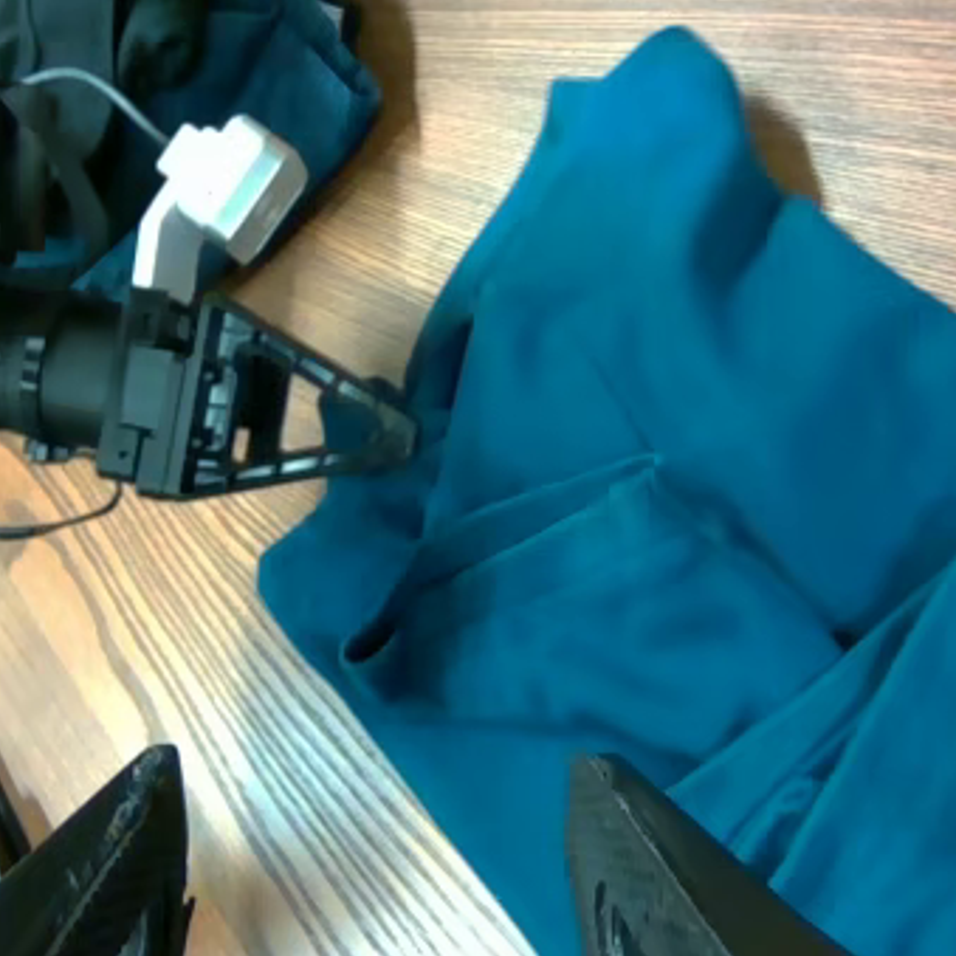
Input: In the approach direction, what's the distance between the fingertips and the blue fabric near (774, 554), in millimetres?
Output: 161
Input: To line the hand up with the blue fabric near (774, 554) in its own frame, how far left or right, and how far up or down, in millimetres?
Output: right 110; down 66
